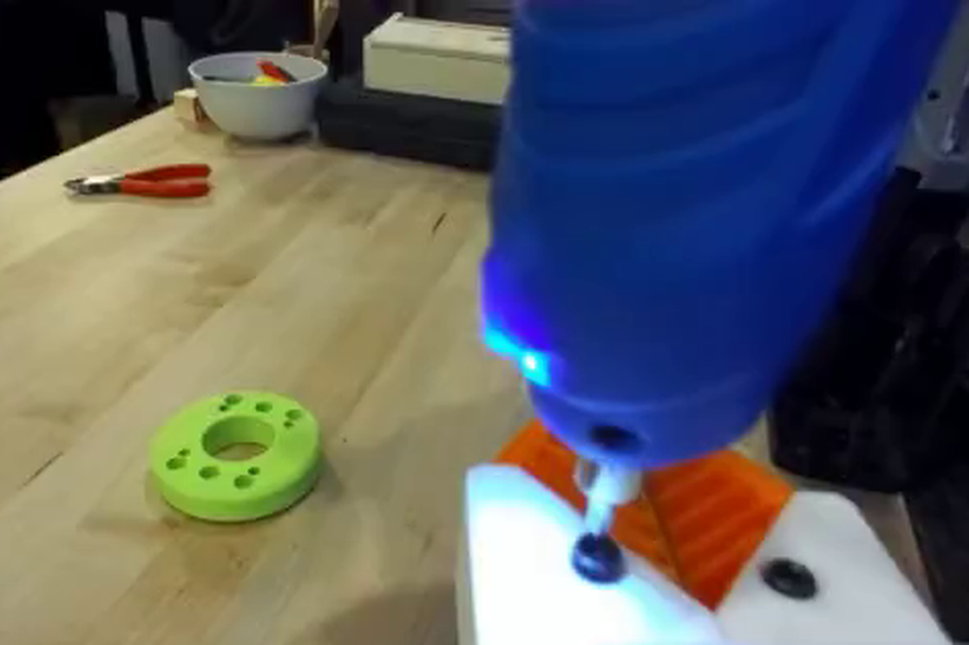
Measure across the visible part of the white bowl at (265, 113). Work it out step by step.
Real span ≈ 12.3 cm
Edges: (198, 92), (315, 98)
Apparent span = sqrt((315 - 198)^2 + (98 - 92)^2) = 117 px
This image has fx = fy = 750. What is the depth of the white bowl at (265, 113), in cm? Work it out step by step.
Depth = focal length * real span / apparent span = 750 * 12.3 / 117 = 78.8 cm
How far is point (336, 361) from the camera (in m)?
0.498
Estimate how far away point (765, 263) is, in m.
0.082
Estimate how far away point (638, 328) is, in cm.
8.8
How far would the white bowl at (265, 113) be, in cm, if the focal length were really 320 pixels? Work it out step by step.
Depth = focal length * real span / apparent span = 320 * 12.3 / 117 = 33.6 cm
